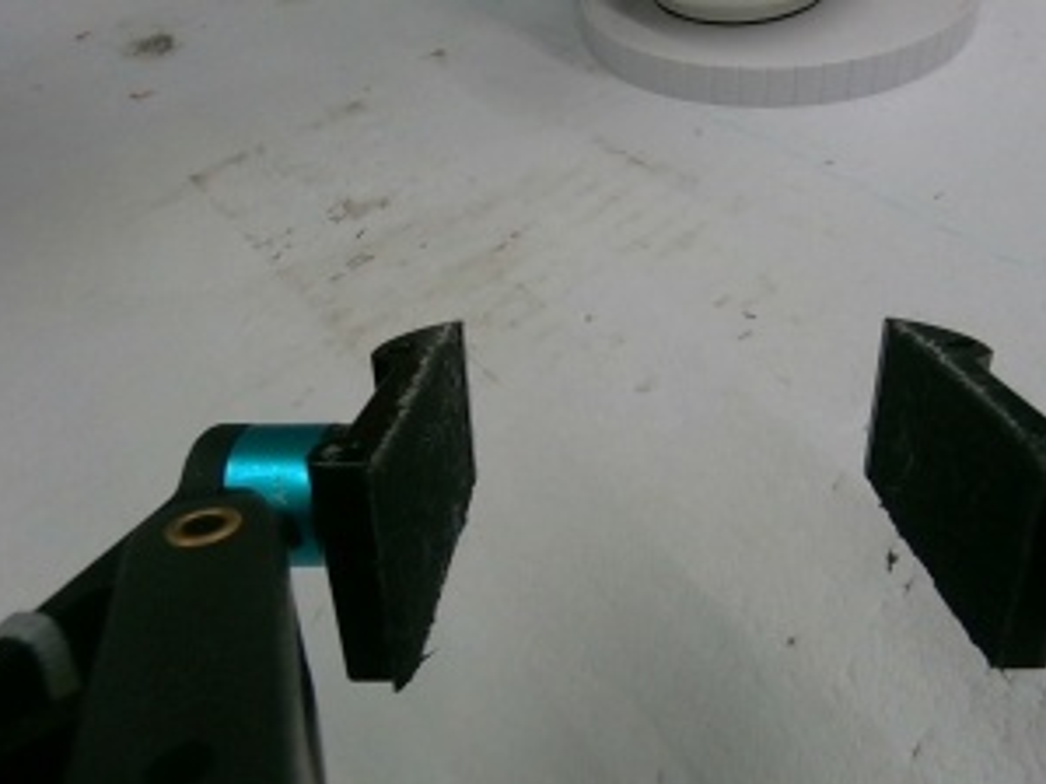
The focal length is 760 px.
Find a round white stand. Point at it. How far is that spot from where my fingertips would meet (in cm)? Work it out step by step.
Where the fingertips would meet: at (671, 463), depth ≈ 11.2 cm
Round white stand: at (851, 47), depth ≈ 27.9 cm
Ahead = object depth − fingertip depth = 27.9 − 11.2 = 16.7 cm
Right of the fingertips ≈ 8.0 cm
Down from the fingertips ≈ -14.3 cm
Distance = √(ahead² + right² + down²) = √(16.7² + 8.0² + (-14.3)²) = 23.4 cm
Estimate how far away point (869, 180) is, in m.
0.25
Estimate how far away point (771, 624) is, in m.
0.15
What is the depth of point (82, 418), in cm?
21.3
